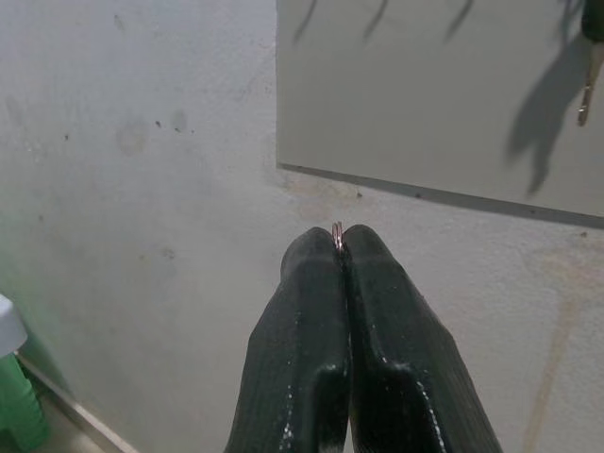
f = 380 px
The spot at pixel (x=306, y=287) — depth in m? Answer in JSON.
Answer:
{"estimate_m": 0.070}
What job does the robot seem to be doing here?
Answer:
Possibly hanging a small item on the board
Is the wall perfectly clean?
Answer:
No, the wall has several stains and dark specks on it.
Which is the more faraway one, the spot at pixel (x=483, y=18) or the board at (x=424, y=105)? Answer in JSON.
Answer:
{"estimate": "board at (x=424, y=105)"}
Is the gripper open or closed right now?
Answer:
The gripper is closed, with its two fingertips pressed together.
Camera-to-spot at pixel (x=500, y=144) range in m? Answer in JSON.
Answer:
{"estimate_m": 0.265}
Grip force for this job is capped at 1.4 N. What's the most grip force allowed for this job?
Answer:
The grip force is limited to 1.4 N.
